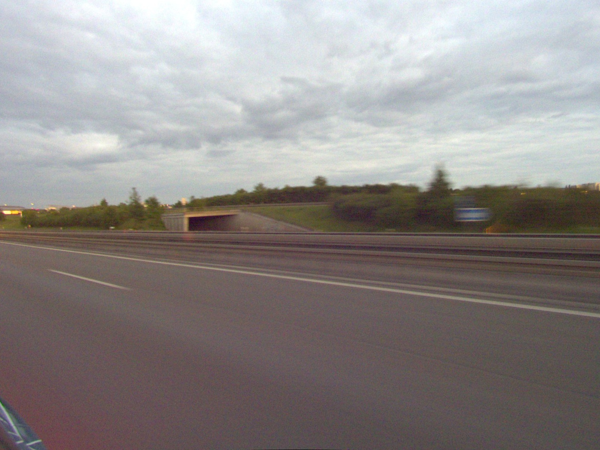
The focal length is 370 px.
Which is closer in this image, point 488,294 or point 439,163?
point 488,294

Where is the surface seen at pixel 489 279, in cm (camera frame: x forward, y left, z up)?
(986, -499, -139)

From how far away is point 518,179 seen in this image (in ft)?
149

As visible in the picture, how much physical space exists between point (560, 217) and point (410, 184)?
39.0 meters

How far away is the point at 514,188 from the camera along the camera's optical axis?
47936mm

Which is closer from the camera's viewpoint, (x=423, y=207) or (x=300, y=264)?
(x=300, y=264)

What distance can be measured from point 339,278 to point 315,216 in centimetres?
6235

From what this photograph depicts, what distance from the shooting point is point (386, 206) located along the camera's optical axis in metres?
60.6

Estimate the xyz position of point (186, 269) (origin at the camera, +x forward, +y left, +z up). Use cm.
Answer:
(1371, 415, -158)

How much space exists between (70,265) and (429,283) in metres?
14.5

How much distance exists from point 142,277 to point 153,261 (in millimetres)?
6296

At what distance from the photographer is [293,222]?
243ft

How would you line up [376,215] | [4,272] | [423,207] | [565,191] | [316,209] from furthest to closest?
[316,209] → [376,215] → [423,207] → [565,191] → [4,272]

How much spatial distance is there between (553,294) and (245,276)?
7.84m

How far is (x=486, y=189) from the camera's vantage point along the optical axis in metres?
48.0

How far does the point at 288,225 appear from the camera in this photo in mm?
72884

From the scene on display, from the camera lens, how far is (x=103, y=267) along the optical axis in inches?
594

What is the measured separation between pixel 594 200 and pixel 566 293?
38.5m

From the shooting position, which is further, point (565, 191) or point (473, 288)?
point (565, 191)

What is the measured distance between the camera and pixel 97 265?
52.4 feet

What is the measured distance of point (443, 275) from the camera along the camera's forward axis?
1058 cm

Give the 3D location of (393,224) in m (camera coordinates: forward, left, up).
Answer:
(57.88, -14.43, 0.00)

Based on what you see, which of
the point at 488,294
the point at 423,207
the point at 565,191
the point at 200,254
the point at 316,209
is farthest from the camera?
the point at 316,209
